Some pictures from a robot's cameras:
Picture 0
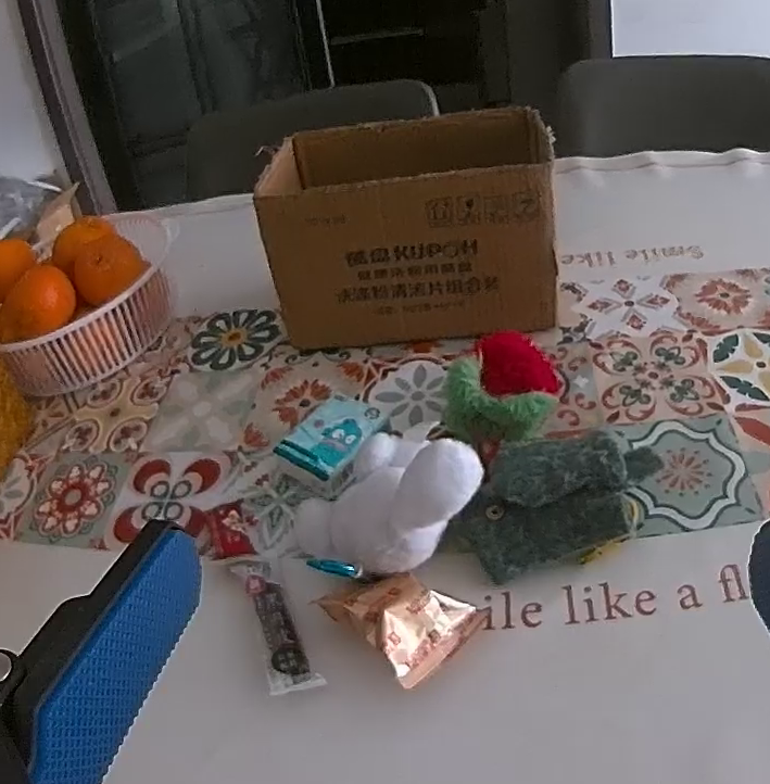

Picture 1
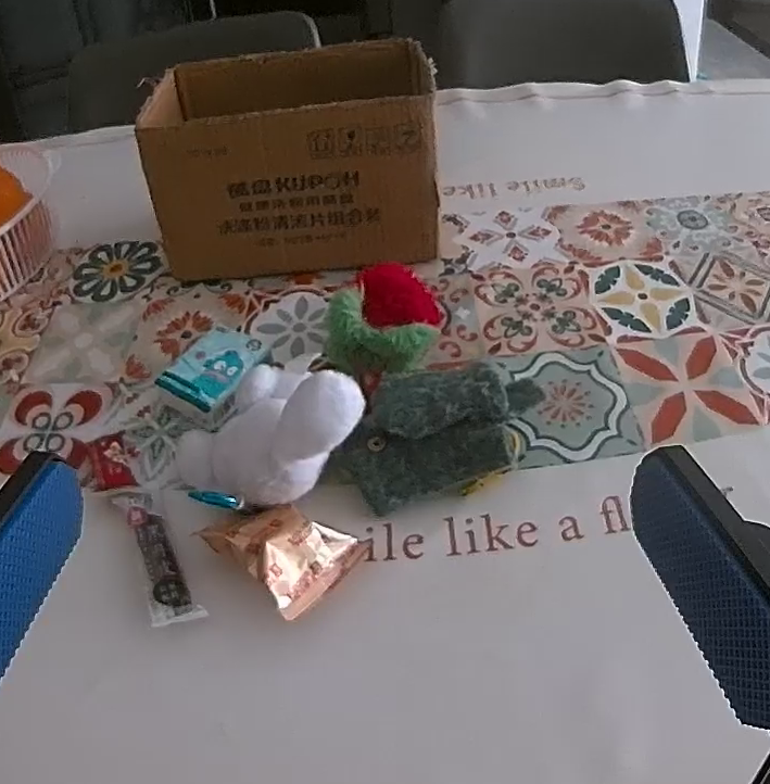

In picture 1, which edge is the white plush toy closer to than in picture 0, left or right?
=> Left.
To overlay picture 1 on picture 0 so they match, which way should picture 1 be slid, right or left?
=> Right.
